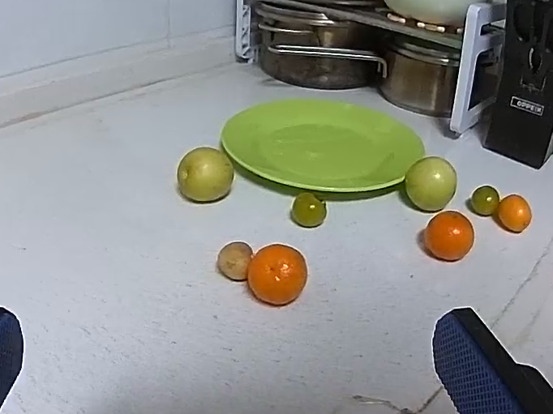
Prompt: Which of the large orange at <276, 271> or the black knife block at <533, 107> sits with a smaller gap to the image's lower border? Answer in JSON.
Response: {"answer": "the large orange"}

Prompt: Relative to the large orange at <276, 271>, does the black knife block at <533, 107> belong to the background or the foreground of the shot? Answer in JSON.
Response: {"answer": "the background"}

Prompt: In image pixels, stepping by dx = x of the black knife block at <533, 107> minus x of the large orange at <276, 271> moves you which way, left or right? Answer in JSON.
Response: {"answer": "right"}

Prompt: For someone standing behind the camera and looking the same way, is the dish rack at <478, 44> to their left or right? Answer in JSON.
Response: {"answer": "right"}

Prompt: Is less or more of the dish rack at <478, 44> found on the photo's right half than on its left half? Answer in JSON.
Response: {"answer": "more"}

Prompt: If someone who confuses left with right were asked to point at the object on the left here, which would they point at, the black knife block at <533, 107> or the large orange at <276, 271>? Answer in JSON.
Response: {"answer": "the black knife block"}

